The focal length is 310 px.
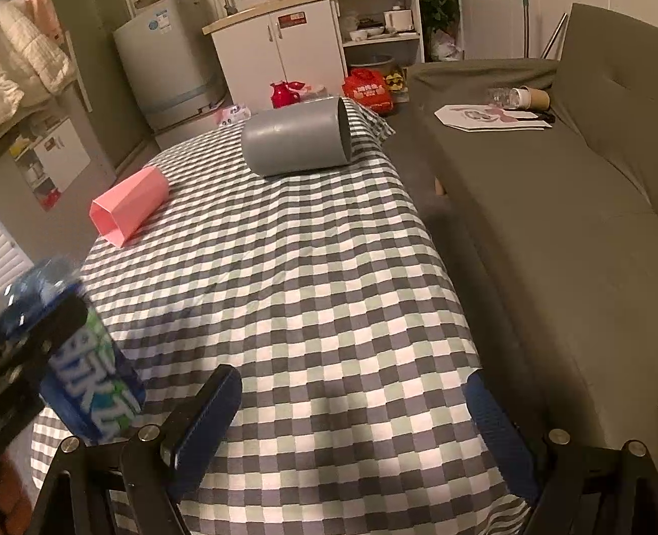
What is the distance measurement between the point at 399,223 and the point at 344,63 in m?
1.743

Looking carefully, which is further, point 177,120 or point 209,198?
point 177,120

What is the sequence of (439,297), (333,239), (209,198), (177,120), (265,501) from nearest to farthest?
(265,501), (439,297), (333,239), (209,198), (177,120)

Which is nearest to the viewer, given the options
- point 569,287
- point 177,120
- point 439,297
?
point 439,297

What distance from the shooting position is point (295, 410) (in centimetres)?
15.4

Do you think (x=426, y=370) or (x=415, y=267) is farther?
(x=415, y=267)

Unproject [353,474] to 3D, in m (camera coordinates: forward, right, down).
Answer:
(0.125, 0.010, 0.099)

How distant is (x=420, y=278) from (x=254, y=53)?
183.9 centimetres

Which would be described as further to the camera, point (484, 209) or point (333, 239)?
point (484, 209)

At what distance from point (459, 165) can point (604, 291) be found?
1.374ft

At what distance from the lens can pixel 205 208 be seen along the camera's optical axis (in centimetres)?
31.5

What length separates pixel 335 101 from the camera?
0.263 metres

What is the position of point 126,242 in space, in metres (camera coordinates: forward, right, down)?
(0.318, -0.244, -0.032)

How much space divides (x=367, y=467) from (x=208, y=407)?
87 millimetres

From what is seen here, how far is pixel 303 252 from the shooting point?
230 mm

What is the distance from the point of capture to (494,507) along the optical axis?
9.7 cm

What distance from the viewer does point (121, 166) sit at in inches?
55.43

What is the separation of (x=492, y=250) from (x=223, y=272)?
489 millimetres

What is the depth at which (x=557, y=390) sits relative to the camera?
13.36 inches

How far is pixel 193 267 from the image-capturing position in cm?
25.5

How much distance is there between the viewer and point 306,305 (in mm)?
198

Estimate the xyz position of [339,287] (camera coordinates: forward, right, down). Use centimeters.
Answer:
(20.1, 0.7, 1.3)

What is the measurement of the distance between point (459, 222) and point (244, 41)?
153.4 cm
